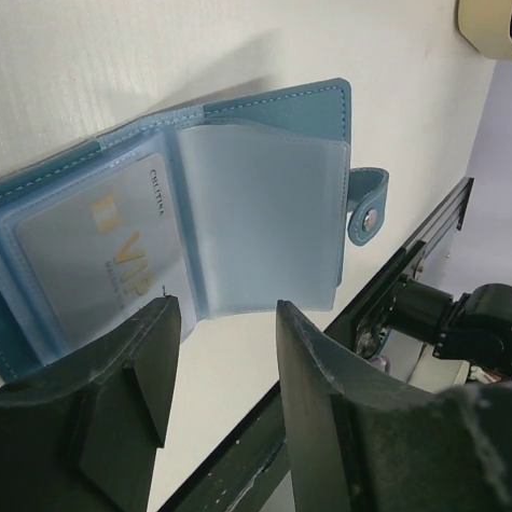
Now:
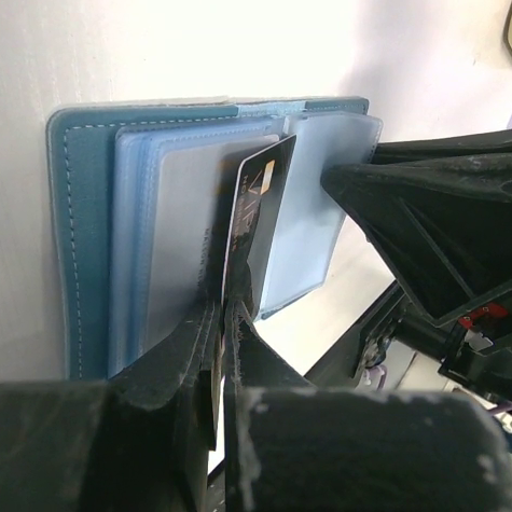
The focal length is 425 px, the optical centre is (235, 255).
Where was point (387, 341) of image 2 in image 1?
[385, 331]
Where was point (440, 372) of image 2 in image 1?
[436, 356]
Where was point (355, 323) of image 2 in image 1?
[342, 314]
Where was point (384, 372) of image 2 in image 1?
[386, 362]
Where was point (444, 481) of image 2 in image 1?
on the gripper
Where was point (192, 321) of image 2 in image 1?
on the gripper
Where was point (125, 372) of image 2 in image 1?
on the gripper
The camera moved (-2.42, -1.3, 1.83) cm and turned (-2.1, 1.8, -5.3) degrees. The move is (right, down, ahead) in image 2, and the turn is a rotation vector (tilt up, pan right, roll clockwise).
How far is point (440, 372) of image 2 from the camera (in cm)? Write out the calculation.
Same point in image 1: (436, 356)
Lens distortion: small
Corrected for the turn = (436, 356) rotated by (2.1, -1.8, 5.3) degrees = (409, 355)
Disparity in x = 409 - 440 = -31 px
Pixels from centre = 409 - 235 = 174 px
Depth = (focal length * move right - pixels from centre * move ahead) / disparity = (425 * (-2.42) - 174 * 1.83) / (-31) = (-1028.5 - 318.42) / (-31) = -1346.92 / (-31) = 43.4 cm
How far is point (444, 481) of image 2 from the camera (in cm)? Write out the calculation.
Same point in image 1: it moves with the camera, so can't triangulate
Depth by eye ≈ 2.9 cm
